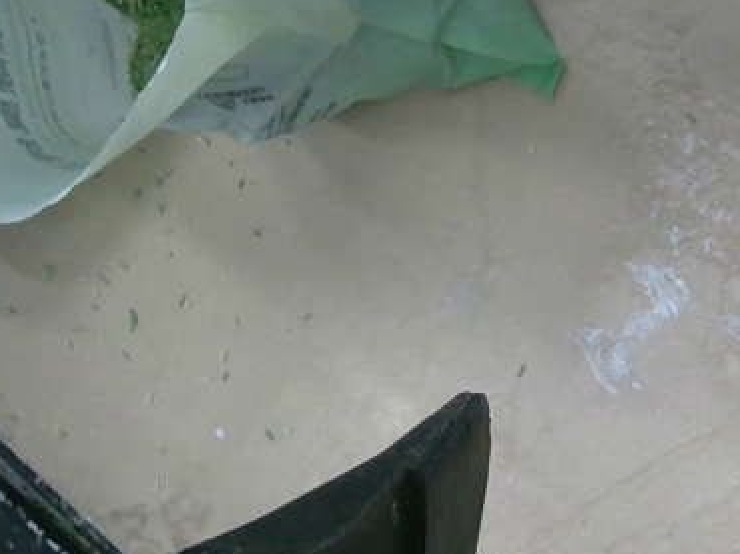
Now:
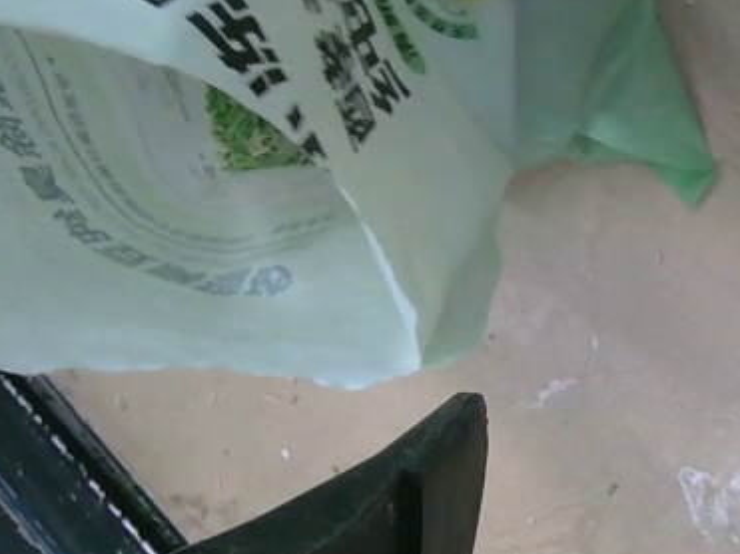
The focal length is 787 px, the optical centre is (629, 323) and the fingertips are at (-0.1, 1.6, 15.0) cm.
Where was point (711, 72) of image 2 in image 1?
out of view
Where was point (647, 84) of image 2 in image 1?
out of view
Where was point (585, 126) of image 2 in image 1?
[444, 32]
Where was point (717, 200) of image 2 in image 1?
[569, 89]
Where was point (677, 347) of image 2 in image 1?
[557, 223]
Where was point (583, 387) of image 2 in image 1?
[481, 283]
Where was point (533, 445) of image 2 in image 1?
[446, 350]
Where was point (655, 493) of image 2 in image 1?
[559, 362]
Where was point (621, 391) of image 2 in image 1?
[515, 277]
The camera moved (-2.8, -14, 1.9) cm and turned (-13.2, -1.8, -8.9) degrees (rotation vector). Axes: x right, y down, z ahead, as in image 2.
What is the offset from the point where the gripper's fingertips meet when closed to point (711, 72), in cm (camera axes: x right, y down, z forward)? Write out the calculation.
Match in image 1: out of view, so can't triangulate
Estimated depth ≈ 30.2 cm
Right of the camera = (x − centre x) × depth ÷ focal length = (711 − 629) × 30.2 ÷ 787 = 3.1 cm
Down from the camera = (y − centre y) × depth ÷ focal length = (72 − 323) × 30.2 ÷ 787 = -9.6 cm
Offset = (right, down, depth) − fingertips = (3.1, -9.6, 30.2) − (-0.1, 1.6, 15.0) = (3.2, -11.2, 15.2) cm
Between the fingers? no
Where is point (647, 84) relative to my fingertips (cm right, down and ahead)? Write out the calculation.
Match in image 1: out of view, so can't triangulate
Estimated depth ≈ 28.5 cm
Right of the camera = (x − centre x) × depth ÷ focal length = (647 − 629) × 28.5 ÷ 787 = 0.7 cm
Down from the camera = (y − centre y) × depth ÷ focal length = (84 − 323) × 28.5 ÷ 787 = -8.7 cm
Offset = (right, down, depth) − fingertips = (0.7, -8.7, 28.5) − (-0.1, 1.6, 15.0) = (0.8, -10.3, 13.5) cm
Between the fingers? no
